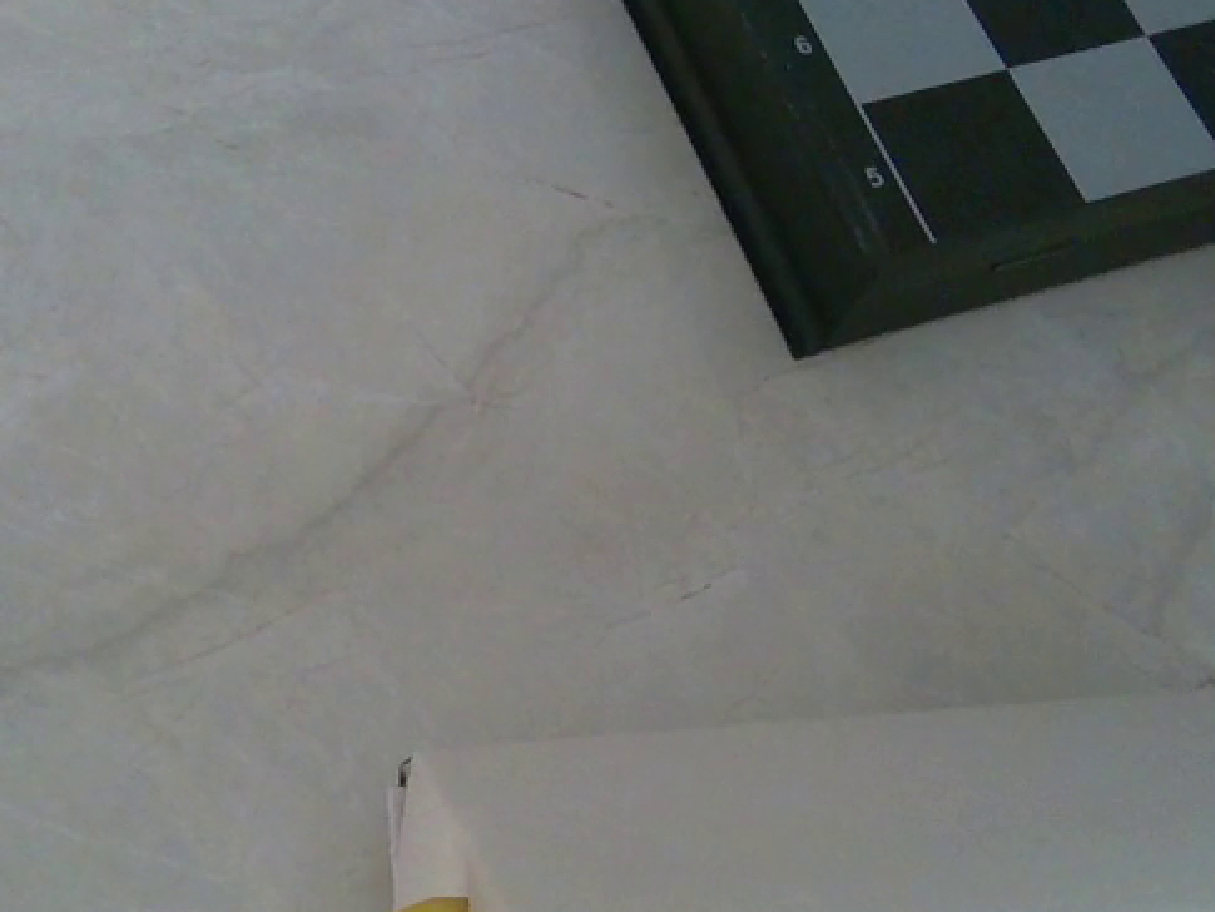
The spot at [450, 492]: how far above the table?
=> About 0.0 cm.
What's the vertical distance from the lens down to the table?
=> About 21.8 cm.
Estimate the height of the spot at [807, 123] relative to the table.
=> About 4.0 cm.
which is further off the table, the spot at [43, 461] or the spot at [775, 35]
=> The spot at [775, 35].
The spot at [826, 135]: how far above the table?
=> About 4.0 cm.
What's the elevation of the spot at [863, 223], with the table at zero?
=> About 4.1 cm.
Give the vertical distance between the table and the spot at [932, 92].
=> About 4.1 cm.
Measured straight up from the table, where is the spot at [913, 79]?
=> About 4.0 cm.
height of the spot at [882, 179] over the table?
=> About 4.0 cm.
